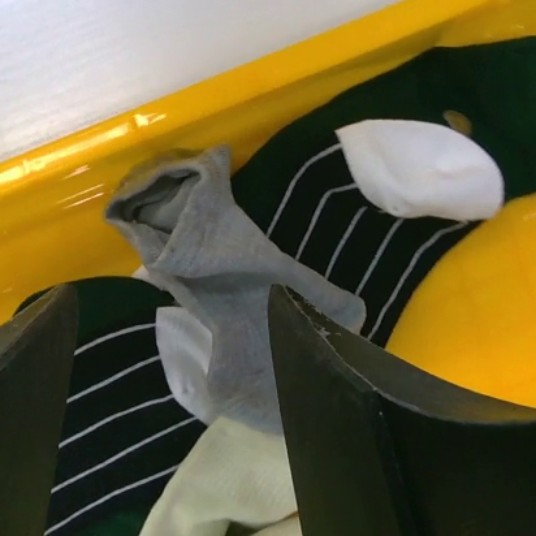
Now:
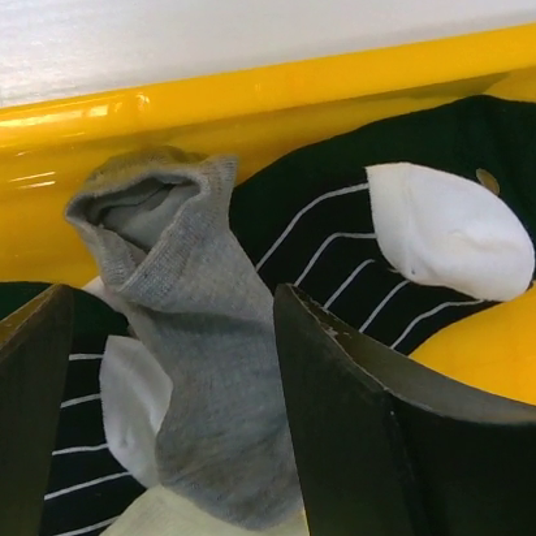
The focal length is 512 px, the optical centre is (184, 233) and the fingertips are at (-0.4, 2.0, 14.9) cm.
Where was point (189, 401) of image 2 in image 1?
[227, 346]
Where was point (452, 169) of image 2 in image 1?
[415, 117]
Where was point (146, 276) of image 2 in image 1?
[173, 251]
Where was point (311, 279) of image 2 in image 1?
[317, 234]
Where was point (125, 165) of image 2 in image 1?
[143, 170]
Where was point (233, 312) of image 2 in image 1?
[248, 268]
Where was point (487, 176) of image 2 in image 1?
[455, 115]
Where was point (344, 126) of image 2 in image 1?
[320, 100]
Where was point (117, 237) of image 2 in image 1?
[148, 227]
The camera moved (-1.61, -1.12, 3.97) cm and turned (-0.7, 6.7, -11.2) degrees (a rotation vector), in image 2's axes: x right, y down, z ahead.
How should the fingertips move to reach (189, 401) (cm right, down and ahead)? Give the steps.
Same point in image 1: (227, 346)
Lens distortion: small
With the camera's turn undone = (227, 346) rotated by (0.7, -6.7, 11.2) degrees = (145, 340)
Shift in y = 340 − 401 = -61 px
Pixels from centre = 340 − 233 = 107 px
Depth = (focal length × move down − pixels from centre × move ahead) / shift = (512 × (-1.12) − 107 × 3.97) / (-61) = (-573.44 − 424.79) / (-61) = -998.23 / (-61) = 16.4 cm
Right of the camera = (x − centre x) × depth / focal length = (189 − 184) × 16.4 / 512 = 0.2 cm
Down from the camera = (y − centre y) × depth / focal length = (401 − 233) × 16.4 / 512 = 5.4 cm
From the fingertips = (right, down, depth) − fingertips = (0.2, 5.4, 16.4) − (-0.4, 2.0, 14.9) = (0.6, 3.4, 1.5) cm
Between the fingers? no
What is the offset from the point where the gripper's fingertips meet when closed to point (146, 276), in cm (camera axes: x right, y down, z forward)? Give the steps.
Same point in image 1: (173, 251)
Lens distortion: small
With the camera's turn undone = (173, 251) rotated by (0.7, -6.7, 11.2) degrees = (110, 237)
Shift in y = 237 − 276 = -39 px
Pixels from centre = 237 − 233 = 4 px
Depth = (focal length × move down − pixels from centre × move ahead) / shift = (512 × (-1.12) − 4 × 3.97) / (-39) = (-573.44 − 15.88) / (-39) = -589.32 / (-39) = 15.1 cm
Right of the camera = (x − centre x) × depth / focal length = (146 − 184) × 15.1 / 512 = -1.1 cm
Down from the camera = (y − centre y) × depth / focal length = (276 − 233) × 15.1 / 512 = 1.3 cm
From the fingertips = (right, down, depth) − fingertips = (-1.1, 1.3, 15.1) − (-0.4, 2.0, 14.9) = (-0.7, -0.7, 0.2) cm
Between the fingers? maybe
